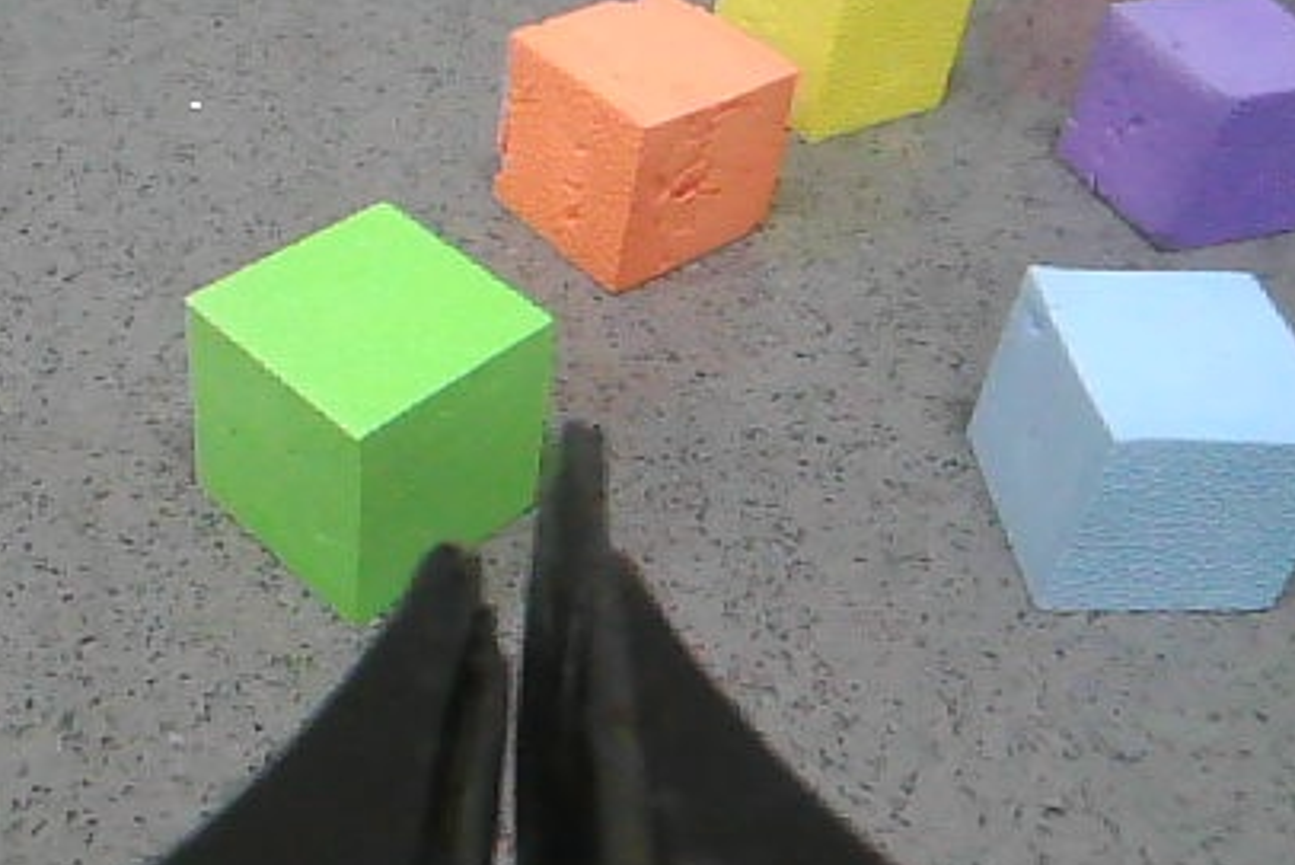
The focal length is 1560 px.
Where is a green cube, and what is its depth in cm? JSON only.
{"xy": [368, 371], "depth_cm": 33.7}
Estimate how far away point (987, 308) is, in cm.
47.3
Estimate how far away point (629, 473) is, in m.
0.406
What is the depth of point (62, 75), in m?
0.527
